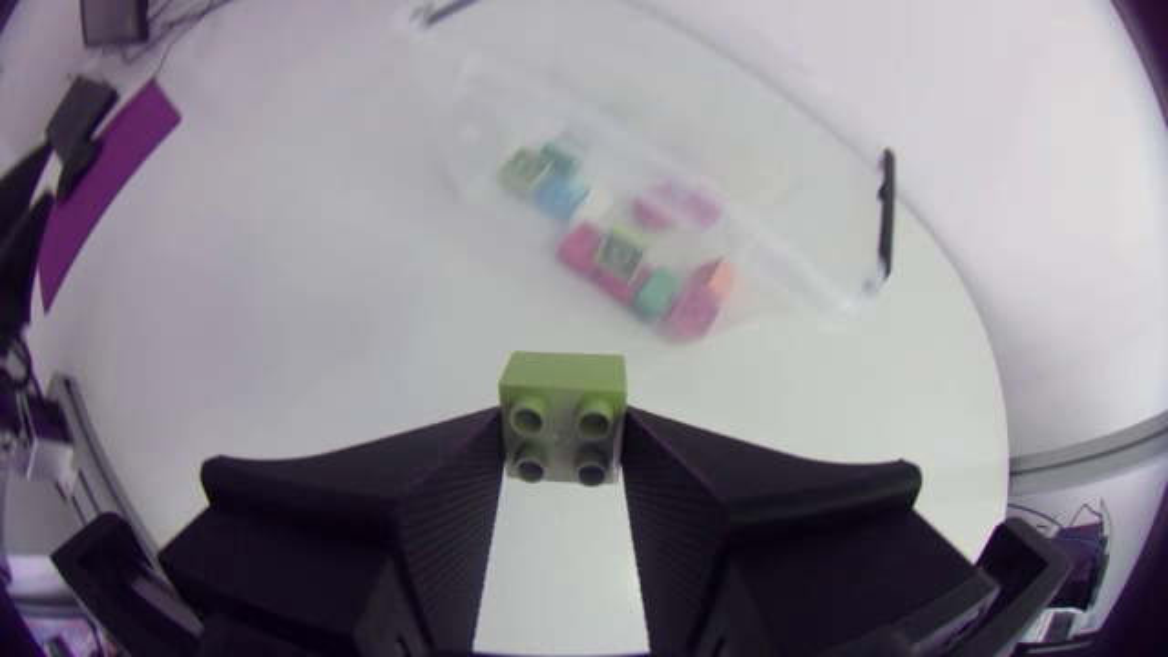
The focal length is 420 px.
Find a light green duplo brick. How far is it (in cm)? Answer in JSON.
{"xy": [561, 418], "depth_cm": 9.6}
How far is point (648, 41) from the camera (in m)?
0.468
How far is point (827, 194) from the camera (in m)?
0.257
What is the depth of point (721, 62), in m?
0.481
